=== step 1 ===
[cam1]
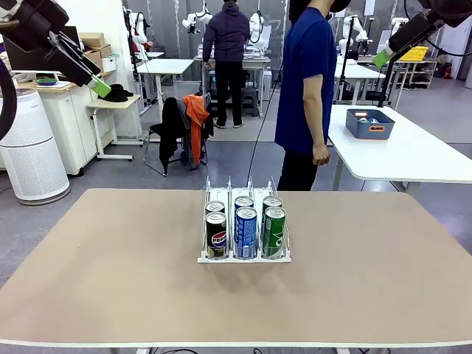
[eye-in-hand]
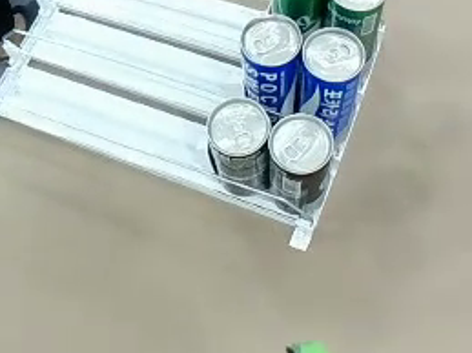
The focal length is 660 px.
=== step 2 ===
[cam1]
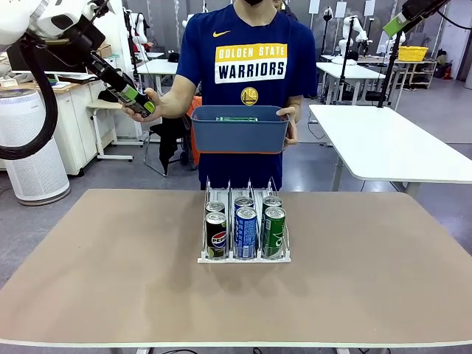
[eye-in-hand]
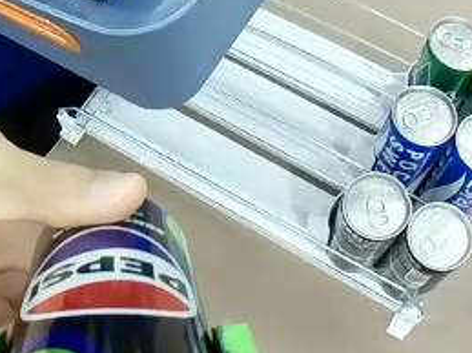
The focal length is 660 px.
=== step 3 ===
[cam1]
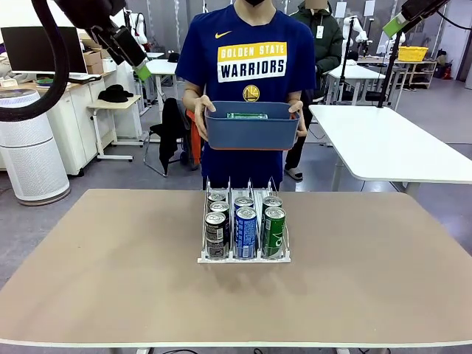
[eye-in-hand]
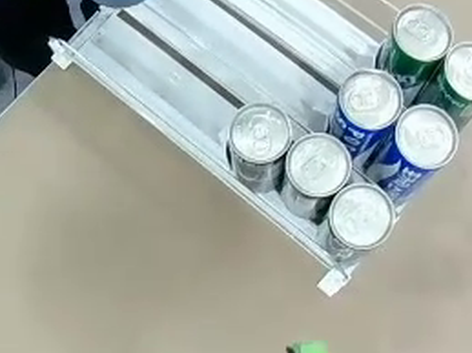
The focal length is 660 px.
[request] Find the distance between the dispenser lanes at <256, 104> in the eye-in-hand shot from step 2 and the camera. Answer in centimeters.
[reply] 64.2
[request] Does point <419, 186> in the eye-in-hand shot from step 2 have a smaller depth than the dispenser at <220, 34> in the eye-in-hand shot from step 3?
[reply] yes
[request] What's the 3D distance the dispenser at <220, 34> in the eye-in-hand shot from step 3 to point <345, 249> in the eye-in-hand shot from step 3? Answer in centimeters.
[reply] 27.3
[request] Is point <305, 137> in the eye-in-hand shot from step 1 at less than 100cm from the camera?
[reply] yes
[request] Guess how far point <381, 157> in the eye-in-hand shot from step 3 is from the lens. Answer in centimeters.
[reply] 55.4
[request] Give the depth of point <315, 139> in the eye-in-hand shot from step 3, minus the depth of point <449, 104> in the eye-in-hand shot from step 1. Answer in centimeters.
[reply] -13.7
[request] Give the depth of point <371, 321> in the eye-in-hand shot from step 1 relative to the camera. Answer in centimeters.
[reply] 59.2
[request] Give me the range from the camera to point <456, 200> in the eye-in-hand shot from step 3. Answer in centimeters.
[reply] 63.8
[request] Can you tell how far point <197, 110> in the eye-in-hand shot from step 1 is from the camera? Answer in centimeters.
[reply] 66.7
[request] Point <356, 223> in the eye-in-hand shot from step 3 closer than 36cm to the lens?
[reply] no
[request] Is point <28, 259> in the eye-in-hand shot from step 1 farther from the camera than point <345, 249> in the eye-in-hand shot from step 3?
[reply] yes
